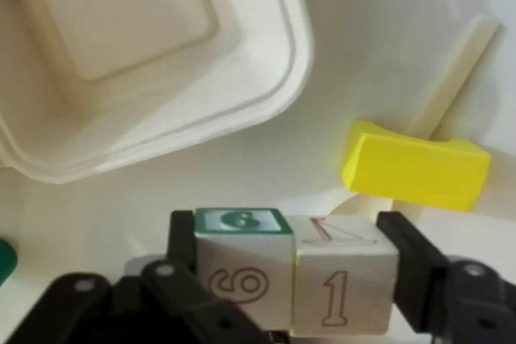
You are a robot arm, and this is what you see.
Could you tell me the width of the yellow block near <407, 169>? roughly 30 mm
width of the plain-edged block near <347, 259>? Somewhere near 30 mm.
